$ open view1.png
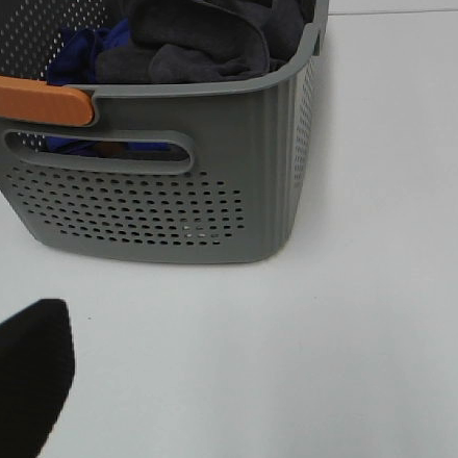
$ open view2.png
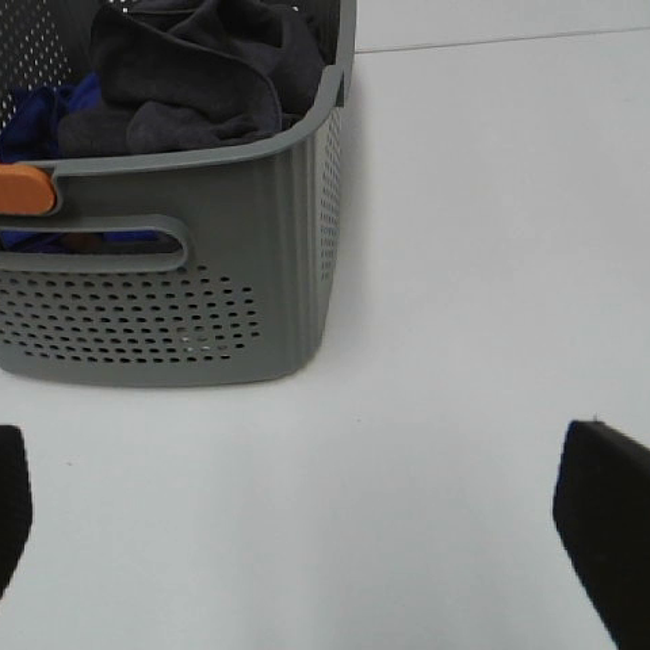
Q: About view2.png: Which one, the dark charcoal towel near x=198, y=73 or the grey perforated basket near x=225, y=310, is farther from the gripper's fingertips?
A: the dark charcoal towel
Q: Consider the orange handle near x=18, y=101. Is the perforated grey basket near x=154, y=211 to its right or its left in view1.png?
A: right
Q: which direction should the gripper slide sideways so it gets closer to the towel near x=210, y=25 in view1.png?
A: left
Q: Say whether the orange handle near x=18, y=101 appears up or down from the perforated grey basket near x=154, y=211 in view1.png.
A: up
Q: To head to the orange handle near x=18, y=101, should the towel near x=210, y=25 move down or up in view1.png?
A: down
